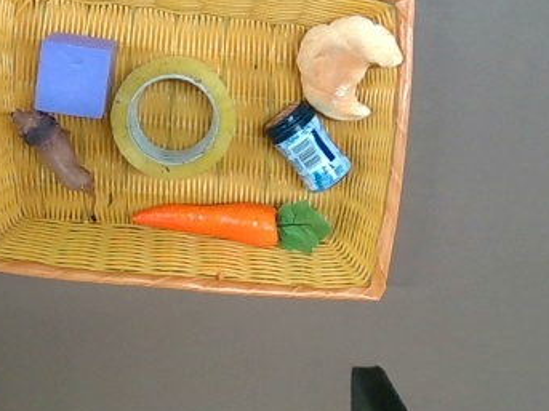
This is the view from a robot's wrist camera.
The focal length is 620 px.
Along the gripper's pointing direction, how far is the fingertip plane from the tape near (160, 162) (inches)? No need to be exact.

16 in more.

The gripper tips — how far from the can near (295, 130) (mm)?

My estimate: 413 mm.

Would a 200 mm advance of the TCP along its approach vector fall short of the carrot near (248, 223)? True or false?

true

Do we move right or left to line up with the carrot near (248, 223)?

Right, I think.

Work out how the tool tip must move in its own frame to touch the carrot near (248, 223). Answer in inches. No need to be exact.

Move 2 in right, 2 in down and 16 in forward.

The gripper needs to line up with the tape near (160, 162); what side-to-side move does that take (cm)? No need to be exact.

About 3 cm left.

